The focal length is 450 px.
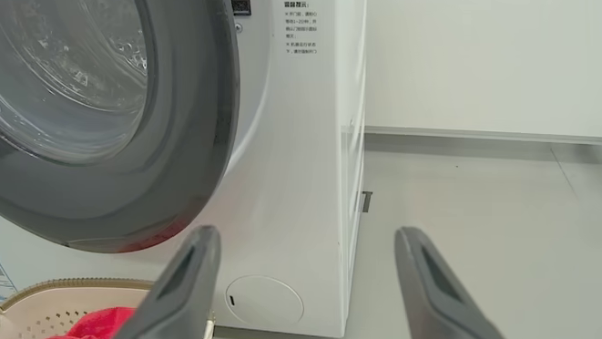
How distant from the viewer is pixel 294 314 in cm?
57.8

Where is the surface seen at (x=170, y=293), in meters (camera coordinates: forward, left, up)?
(0.085, 0.026, -0.024)

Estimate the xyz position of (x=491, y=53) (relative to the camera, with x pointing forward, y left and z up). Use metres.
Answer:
(0.949, -0.381, 0.233)

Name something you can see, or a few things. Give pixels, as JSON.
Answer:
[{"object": "small dark latch", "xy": [240, 4]}]

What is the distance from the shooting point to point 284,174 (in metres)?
0.474

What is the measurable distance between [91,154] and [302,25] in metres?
0.261

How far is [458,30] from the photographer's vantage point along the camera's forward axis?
0.941 meters

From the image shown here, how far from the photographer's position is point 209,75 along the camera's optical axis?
1.130ft

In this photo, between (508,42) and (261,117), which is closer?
(261,117)

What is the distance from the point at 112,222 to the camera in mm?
464

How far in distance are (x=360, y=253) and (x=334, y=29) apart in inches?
18.99

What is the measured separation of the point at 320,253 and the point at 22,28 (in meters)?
0.411

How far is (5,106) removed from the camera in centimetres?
51.1

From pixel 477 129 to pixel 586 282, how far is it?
1.415 feet

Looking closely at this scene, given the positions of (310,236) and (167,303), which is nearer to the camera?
(167,303)

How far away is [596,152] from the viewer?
109.8 cm

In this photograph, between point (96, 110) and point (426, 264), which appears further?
point (96, 110)

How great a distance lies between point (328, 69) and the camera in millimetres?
415
